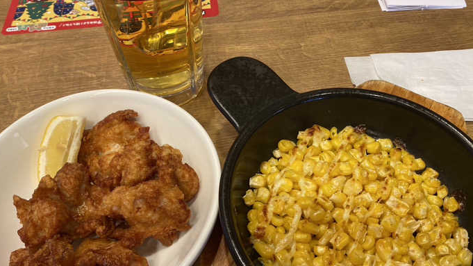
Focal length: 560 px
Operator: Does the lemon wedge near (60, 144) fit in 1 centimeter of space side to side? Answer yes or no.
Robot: No
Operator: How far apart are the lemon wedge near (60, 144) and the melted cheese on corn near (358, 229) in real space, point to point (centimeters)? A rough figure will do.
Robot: 20 centimeters
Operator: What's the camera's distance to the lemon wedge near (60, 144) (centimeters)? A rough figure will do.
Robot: 36 centimeters
